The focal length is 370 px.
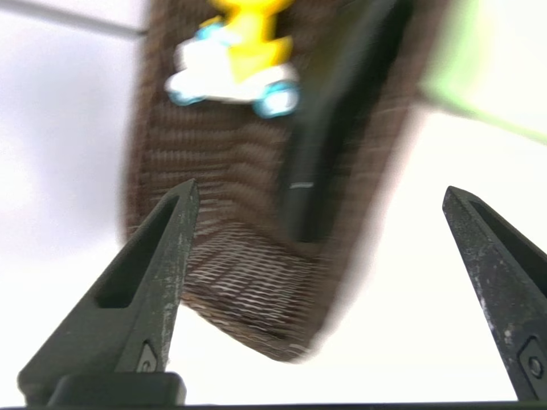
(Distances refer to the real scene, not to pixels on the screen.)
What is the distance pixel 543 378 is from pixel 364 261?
0.246 metres

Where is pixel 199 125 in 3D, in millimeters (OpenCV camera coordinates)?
(-64, -69, 325)

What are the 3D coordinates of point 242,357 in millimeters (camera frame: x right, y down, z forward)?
(-35, 175, 423)

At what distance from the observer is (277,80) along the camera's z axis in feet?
0.907

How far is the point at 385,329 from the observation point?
1.031 feet

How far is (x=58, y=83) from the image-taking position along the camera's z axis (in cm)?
25.0

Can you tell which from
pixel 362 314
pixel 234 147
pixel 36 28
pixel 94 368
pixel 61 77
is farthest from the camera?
pixel 234 147

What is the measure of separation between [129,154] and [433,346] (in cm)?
29.0

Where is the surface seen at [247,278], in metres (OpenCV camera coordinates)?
(-0.022, 0.063, 0.318)

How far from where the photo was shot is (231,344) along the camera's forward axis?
431 millimetres

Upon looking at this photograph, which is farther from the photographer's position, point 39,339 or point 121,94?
point 39,339

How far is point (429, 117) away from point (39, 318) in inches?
14.24

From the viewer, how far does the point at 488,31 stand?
23.4 cm

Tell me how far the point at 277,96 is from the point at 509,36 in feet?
0.526

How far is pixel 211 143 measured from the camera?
34.4cm

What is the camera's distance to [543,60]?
219 millimetres

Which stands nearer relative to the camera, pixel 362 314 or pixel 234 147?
pixel 362 314

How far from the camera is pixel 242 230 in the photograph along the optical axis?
1.203 ft

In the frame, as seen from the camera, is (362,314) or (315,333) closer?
(315,333)

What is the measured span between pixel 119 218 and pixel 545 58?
1.137 feet

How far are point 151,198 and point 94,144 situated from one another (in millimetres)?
63

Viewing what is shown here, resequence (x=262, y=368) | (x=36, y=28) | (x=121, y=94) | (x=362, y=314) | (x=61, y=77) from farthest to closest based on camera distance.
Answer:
(x=262, y=368)
(x=362, y=314)
(x=121, y=94)
(x=61, y=77)
(x=36, y=28)

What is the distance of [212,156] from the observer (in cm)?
35.1
